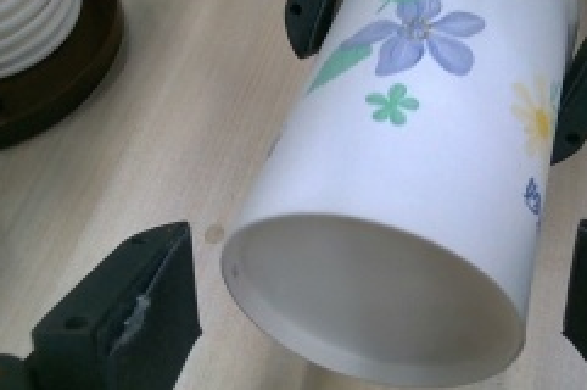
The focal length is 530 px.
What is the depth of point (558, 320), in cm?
16.8
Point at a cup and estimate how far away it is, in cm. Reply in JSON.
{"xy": [378, 249], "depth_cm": 8.0}
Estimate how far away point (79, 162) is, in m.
0.172
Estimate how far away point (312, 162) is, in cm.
8.2
